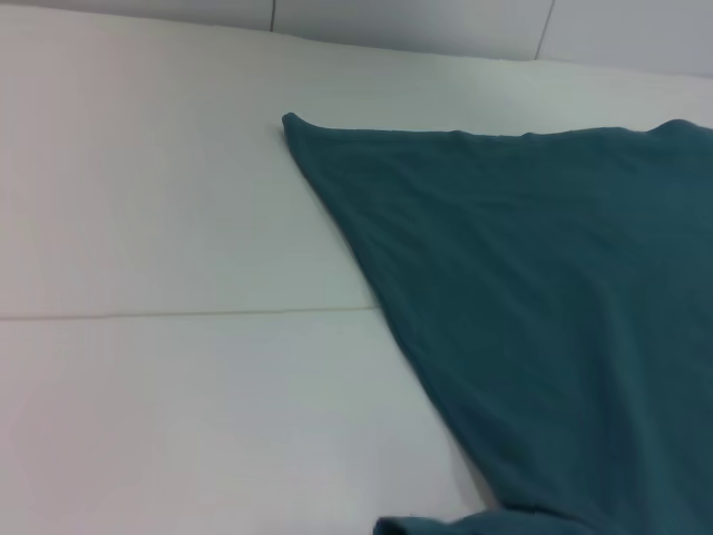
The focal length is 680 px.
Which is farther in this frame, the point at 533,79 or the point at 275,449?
the point at 533,79

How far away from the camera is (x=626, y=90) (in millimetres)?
933

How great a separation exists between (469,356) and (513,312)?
58 mm

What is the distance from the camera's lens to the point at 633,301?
0.453 meters

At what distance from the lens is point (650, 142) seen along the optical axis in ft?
2.288

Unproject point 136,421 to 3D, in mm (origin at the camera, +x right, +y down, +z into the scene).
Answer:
(-94, 66, 302)

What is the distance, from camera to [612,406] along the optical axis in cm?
35.7

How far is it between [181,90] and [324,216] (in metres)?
0.251

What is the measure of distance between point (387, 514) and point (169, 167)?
0.328 m

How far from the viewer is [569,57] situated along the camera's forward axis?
1005mm

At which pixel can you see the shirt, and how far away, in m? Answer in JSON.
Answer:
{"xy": [535, 302], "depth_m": 0.433}

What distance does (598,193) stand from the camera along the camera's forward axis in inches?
23.52

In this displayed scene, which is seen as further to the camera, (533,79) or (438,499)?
(533,79)

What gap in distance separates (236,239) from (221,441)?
0.174 meters

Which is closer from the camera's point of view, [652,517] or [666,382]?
[652,517]

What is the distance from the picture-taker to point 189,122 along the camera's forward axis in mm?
591

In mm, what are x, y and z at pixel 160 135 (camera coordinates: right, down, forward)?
(-154, -112, 557)

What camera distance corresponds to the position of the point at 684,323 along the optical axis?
44.2 centimetres
